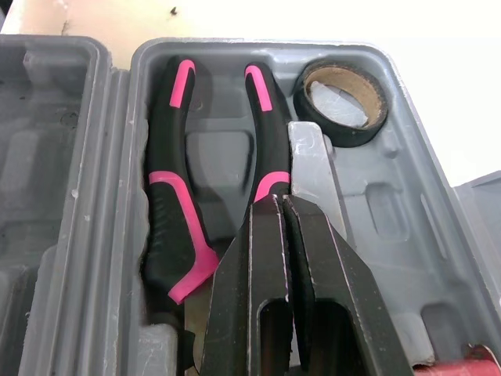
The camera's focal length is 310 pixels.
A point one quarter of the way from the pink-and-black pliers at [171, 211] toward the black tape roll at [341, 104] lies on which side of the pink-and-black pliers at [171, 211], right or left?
right

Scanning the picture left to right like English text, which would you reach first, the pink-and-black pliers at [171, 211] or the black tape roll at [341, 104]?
the pink-and-black pliers

